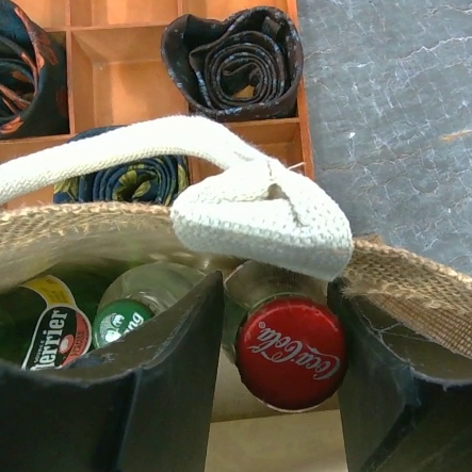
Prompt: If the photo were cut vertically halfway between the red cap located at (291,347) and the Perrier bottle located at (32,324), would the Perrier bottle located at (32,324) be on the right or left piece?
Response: Left.

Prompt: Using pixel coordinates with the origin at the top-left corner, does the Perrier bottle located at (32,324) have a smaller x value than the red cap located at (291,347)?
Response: Yes.

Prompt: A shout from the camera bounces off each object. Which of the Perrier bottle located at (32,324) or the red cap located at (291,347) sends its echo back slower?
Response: The Perrier bottle.

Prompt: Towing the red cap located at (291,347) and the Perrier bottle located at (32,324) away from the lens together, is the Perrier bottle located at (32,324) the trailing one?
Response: No.

